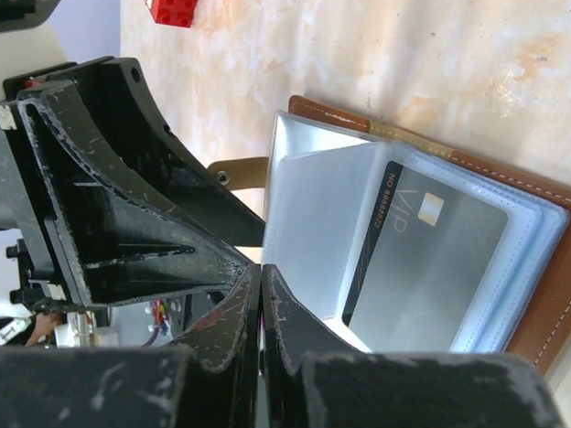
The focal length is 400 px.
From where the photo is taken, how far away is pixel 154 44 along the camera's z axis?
1.459ft

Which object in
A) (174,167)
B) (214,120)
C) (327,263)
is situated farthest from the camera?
(214,120)

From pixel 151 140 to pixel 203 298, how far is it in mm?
224

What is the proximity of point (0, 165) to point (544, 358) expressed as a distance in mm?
210

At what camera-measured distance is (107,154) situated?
157mm

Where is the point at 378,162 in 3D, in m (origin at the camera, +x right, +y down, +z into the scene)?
(0.039, -0.022, 0.170)

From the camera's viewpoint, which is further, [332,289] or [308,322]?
[332,289]

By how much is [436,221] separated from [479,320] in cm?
3.8

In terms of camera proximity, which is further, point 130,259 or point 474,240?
point 130,259

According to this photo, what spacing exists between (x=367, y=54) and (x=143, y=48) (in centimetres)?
39.0

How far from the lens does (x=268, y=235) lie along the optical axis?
0.526ft

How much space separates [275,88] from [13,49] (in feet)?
0.461

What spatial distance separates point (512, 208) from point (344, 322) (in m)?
0.099

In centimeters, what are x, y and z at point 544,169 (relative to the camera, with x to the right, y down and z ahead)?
(8.2, -1.4, 12.8)

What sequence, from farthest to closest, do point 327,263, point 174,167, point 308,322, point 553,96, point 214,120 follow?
point 214,120 > point 174,167 > point 327,263 > point 553,96 > point 308,322

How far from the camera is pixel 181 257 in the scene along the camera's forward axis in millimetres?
181

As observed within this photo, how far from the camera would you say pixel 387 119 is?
0.587 ft

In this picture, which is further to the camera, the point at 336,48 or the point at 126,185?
the point at 336,48

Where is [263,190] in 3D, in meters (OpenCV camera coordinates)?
(-0.015, -0.016, 0.272)

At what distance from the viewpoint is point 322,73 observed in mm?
212

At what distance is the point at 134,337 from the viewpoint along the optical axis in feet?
2.177

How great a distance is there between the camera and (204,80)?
337 millimetres

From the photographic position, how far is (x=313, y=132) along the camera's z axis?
0.198m
